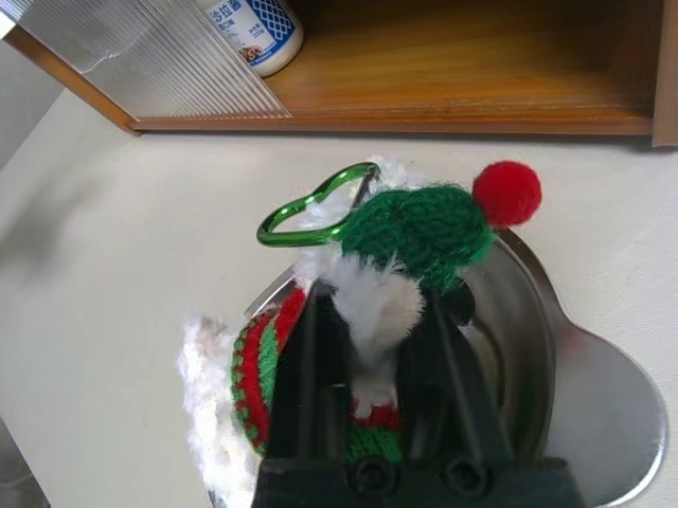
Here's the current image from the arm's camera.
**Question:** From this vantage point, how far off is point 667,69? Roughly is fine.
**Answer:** 6 inches.

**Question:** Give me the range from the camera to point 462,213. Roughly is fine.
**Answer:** 3 inches.

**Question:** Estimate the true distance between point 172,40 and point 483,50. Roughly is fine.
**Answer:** 8 inches.

